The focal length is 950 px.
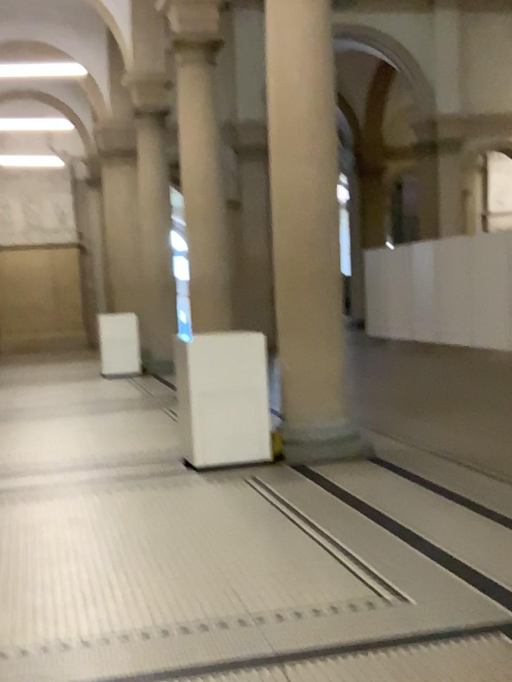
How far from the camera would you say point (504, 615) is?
3.72m

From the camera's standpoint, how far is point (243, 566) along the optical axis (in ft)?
14.7

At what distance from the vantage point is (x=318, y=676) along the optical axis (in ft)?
10.6

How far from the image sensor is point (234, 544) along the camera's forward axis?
15.8 ft

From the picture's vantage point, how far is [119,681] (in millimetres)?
3301

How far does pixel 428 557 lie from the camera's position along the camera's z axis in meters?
4.43

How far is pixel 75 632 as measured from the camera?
3.83m

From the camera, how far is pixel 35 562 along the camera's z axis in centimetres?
469

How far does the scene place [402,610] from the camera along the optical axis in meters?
3.84
